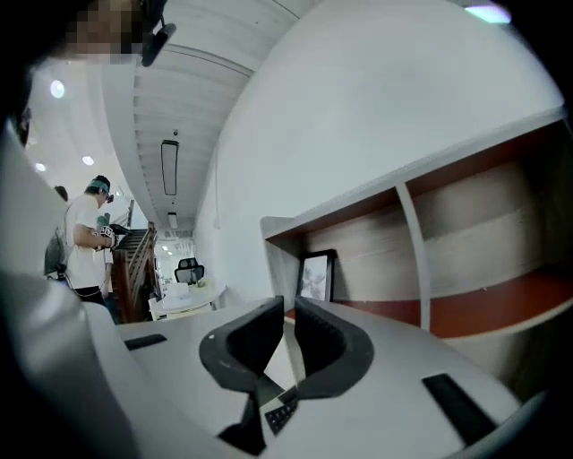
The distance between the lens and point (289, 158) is 47.9 centimeters.
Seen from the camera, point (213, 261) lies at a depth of 149.9 centimeters.
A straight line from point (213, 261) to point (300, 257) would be 147.0 centimeters long.
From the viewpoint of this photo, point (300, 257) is 41.6 centimeters away.
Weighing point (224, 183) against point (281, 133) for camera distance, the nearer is point (281, 133).
